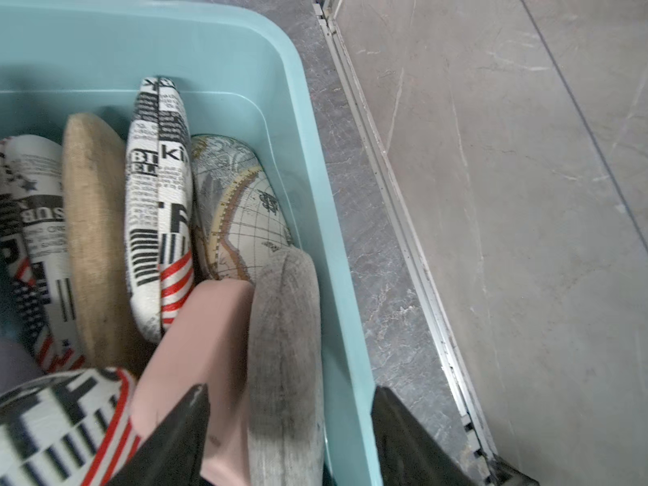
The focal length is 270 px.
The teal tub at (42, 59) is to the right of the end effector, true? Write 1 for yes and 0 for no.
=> 0
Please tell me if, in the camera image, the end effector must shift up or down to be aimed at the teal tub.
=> up
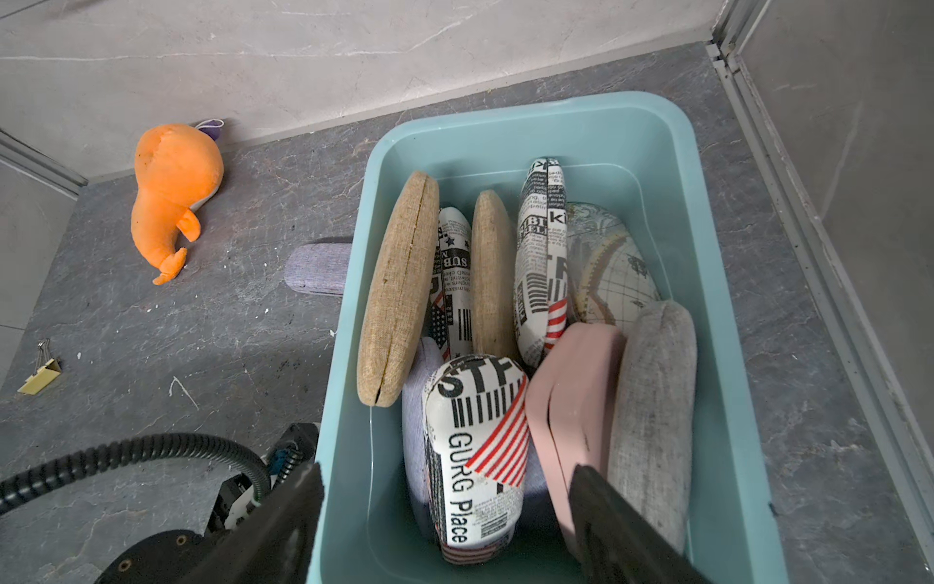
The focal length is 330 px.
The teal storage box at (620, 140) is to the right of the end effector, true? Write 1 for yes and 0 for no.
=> 1
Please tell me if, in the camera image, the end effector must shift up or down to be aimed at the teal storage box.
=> up
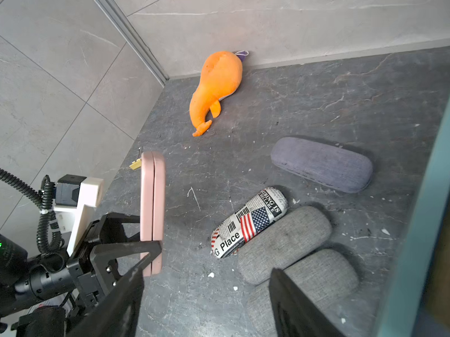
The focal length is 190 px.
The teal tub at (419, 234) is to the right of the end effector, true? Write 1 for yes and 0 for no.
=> 1
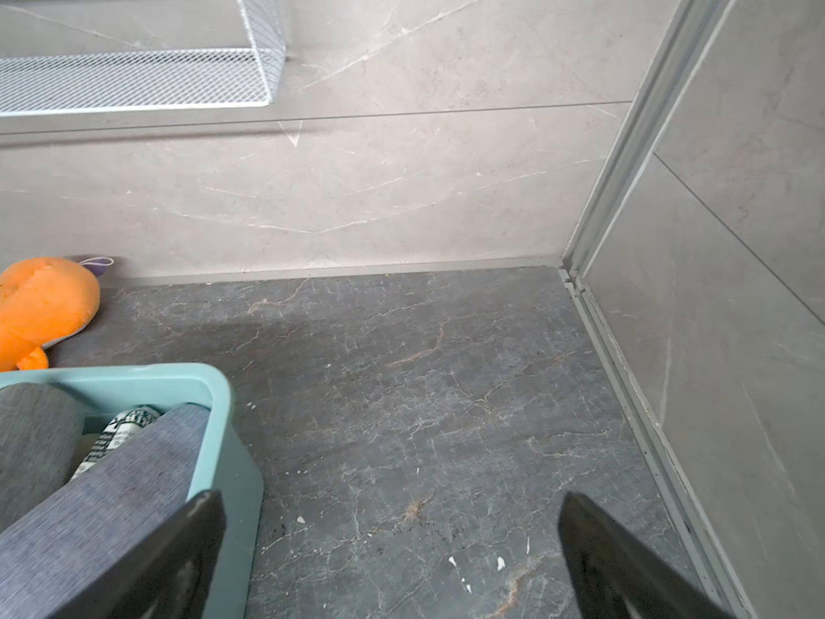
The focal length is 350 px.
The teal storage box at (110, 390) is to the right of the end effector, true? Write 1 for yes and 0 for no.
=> 0
